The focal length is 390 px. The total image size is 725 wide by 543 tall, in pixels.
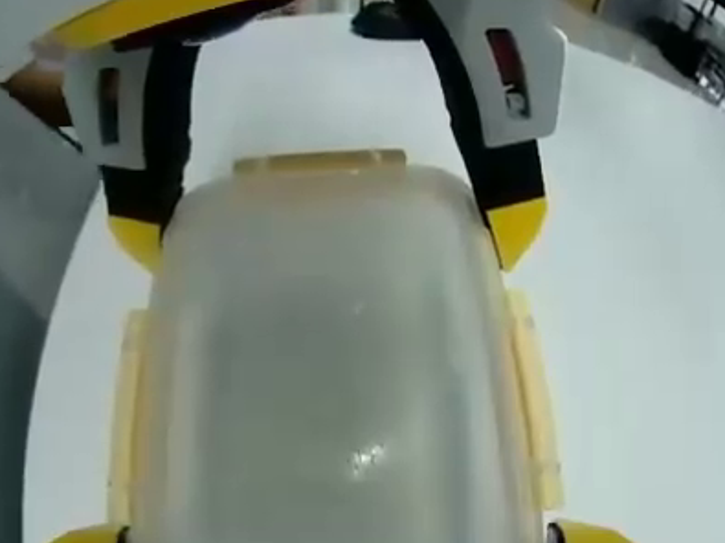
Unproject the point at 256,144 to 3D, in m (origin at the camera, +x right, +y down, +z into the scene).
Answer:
(-0.071, -0.090, 0.253)

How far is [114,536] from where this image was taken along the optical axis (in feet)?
0.223

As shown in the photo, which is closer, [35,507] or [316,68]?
[35,507]

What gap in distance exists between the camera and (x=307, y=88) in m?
0.294

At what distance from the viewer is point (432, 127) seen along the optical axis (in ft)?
0.875

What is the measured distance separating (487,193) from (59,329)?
22.8 cm

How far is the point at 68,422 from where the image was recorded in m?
0.147

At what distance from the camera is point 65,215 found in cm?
22.8

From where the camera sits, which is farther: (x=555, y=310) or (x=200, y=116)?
(x=200, y=116)

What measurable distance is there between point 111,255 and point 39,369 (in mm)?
82

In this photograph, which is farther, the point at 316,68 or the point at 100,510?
the point at 316,68

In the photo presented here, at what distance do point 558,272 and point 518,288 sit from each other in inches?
1.26

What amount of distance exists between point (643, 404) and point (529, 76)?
0.178 meters

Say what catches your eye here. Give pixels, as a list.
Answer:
- container (342, 443)

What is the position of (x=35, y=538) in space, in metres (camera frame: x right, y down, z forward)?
(-0.170, 0.128, 0.109)

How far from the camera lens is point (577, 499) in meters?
0.136

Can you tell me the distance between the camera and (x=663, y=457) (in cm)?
14.5

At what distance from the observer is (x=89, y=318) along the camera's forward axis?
179mm
